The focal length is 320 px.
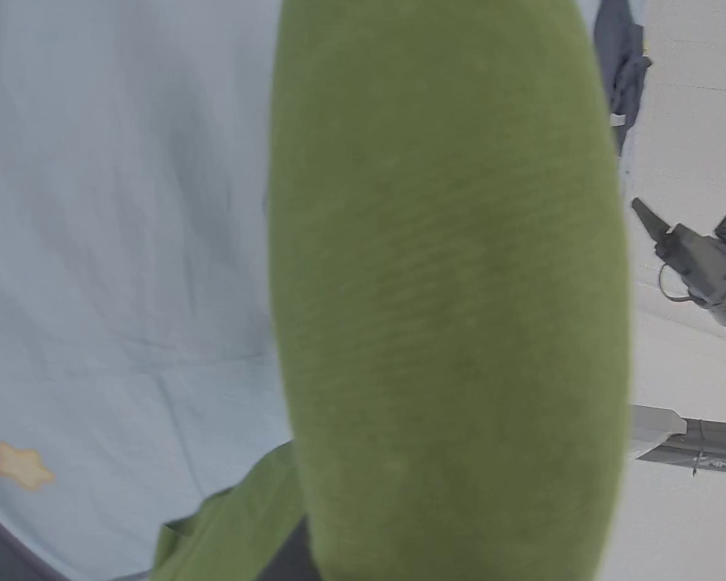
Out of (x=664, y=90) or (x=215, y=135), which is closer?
(x=215, y=135)

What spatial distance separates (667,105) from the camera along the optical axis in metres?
0.503

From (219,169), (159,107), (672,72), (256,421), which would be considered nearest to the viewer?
(159,107)

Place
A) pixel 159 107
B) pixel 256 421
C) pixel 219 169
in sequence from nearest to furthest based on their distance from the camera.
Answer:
pixel 159 107 → pixel 219 169 → pixel 256 421

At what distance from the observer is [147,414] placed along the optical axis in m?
0.169

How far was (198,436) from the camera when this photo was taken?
194 mm

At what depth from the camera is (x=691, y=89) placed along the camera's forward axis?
1.440 feet

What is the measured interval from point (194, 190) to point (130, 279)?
54mm

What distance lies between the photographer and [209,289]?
0.555 feet

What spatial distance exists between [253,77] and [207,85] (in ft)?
0.075

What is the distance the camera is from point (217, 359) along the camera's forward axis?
0.186 meters

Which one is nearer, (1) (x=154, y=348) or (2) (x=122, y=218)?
(2) (x=122, y=218)

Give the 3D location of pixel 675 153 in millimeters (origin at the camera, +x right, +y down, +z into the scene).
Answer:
(776, -328, 523)

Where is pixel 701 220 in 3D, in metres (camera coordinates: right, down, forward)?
(0.822, -0.147, 0.507)

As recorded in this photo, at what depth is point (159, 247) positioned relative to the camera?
0.146 metres

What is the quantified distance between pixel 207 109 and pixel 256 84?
0.027 meters

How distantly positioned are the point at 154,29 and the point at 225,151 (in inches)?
2.64

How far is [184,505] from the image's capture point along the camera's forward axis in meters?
0.203

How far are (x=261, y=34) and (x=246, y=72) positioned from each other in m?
0.022

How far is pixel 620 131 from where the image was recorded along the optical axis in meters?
0.427

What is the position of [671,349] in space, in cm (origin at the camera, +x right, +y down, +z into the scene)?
(81.2, 18.8, 62.1)

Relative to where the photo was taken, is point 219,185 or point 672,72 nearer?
point 219,185

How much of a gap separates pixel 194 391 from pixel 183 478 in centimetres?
7.5
